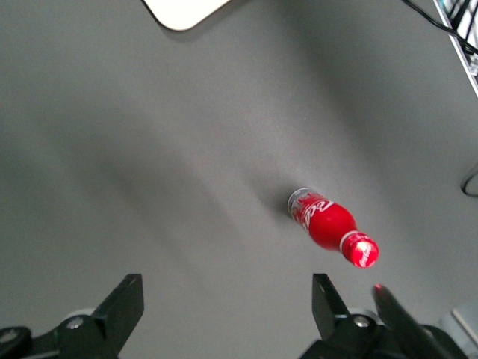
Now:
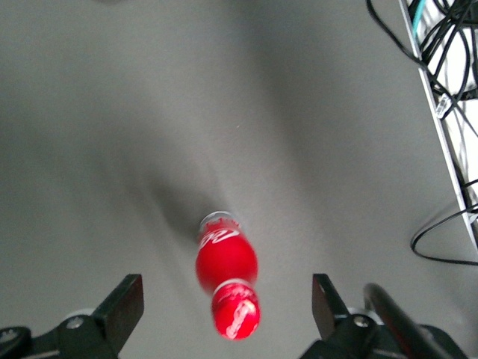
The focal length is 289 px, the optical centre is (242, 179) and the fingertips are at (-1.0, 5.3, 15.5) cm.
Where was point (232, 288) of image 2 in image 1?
[354, 236]
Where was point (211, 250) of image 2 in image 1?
[321, 217]
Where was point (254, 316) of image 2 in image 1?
[375, 250]
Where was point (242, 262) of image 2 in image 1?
[346, 220]
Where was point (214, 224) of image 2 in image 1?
[306, 198]
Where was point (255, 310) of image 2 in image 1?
[374, 247]
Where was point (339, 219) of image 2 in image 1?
[398, 177]
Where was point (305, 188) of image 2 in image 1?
[367, 157]
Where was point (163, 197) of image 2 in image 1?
[256, 186]
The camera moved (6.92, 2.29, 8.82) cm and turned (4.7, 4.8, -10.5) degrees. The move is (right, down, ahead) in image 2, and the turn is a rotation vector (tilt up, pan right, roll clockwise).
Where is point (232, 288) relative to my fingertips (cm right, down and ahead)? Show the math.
Match in image 1: (354, 236)
Lens distortion: small
Without the rotation = (354, 236) rotated by (-4.7, -4.8, 10.5) degrees = (315, 276)
Disparity in x = 315 - 232 = 83 px
Pixels from centre = 315 - 242 = 73 px
Depth = (focal length · move right - pixels from centre · move ahead) / disparity = (289 · 6.92 - 73 · 8.82) / 83 = (1999.88 - 643.86) / 83 = 1356.02 / 83 = 16.3 cm
Right of the camera = (x - centre x) · depth / focal length = (232 - 242) · 16.3 / 289 = -0.6 cm
Down from the camera = (y - centre y) · depth / focal length = (288 - 179) · 16.3 / 289 = 6.1 cm
Offset = (right, down, depth) - fingertips = (-0.6, 6.1, 16.3) - (-1.0, 5.3, 15.5) = (0.4, 0.8, 0.8) cm
If I closed now, would that point be between the fingertips? maybe
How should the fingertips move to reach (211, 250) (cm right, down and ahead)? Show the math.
Match in image 1: (321, 217)
Lens distortion: small
Without the rotation = (321, 217) rotated by (-4.7, -4.8, 10.5) degrees = (286, 252)
Disparity in x = 286 - 211 = 75 px
Pixels from centre = 286 - 242 = 44 px
Depth = (focal length · move right - pixels from centre · move ahead) / disparity = (289 · 6.92 - 44 · 8.82) / 75 = (1999.88 - 388.08) / 75 = 1611.8 / 75 = 21.5 cm
Right of the camera = (x - centre x) · depth / focal length = (211 - 242) · 21.5 / 289 = -2.3 cm
Down from the camera = (y - centre y) · depth / focal length = (250 - 179) · 21.5 / 289 = 5.3 cm
Offset = (right, down, depth) - fingertips = (-2.3, 5.3, 21.5) - (-1.0, 5.3, 15.5) = (-1.3, 0.0, 6.0) cm
If I closed now, would that point be between the fingertips? no
